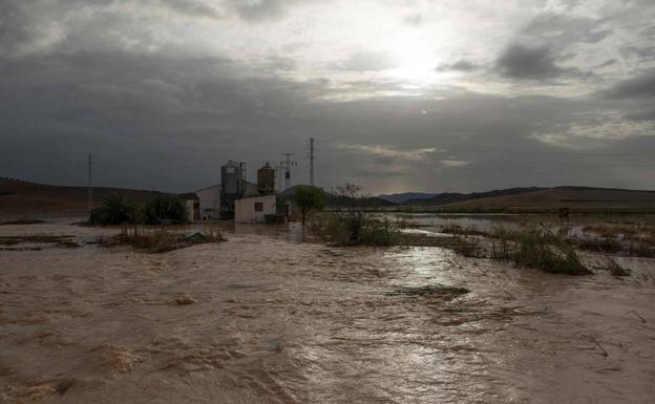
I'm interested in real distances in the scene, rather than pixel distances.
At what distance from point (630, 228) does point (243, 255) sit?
2524cm

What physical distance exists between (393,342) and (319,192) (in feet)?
116

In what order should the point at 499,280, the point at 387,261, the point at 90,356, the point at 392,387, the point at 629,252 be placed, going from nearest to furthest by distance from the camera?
the point at 392,387 → the point at 90,356 → the point at 499,280 → the point at 387,261 → the point at 629,252

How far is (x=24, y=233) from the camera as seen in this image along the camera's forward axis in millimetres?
30125

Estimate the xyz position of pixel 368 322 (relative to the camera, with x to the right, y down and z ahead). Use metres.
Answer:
(0.64, 1.87, 8.05)

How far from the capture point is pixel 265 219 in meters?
42.4

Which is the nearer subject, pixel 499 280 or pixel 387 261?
pixel 499 280

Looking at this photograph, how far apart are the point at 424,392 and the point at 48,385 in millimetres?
3739

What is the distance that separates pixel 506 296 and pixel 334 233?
46.7 ft

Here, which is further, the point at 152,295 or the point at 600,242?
the point at 600,242

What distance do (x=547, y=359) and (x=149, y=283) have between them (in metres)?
8.70

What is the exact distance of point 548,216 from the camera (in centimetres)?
5544

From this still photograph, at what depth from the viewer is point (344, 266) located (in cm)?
1506

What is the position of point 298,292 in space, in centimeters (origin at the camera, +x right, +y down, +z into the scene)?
(-59, 185, 1068)

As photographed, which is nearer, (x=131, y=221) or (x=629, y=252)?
(x=629, y=252)

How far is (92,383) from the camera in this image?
529cm

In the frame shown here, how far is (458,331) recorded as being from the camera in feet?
24.9

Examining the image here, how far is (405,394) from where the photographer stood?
5.10 m

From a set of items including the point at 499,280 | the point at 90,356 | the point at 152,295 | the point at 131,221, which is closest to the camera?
the point at 90,356

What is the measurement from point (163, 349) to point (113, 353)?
568 millimetres

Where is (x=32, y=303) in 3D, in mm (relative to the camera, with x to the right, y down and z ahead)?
(-5386, 1856, 9500)

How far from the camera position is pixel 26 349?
21.6 feet

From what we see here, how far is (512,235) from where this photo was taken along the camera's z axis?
17.0 m
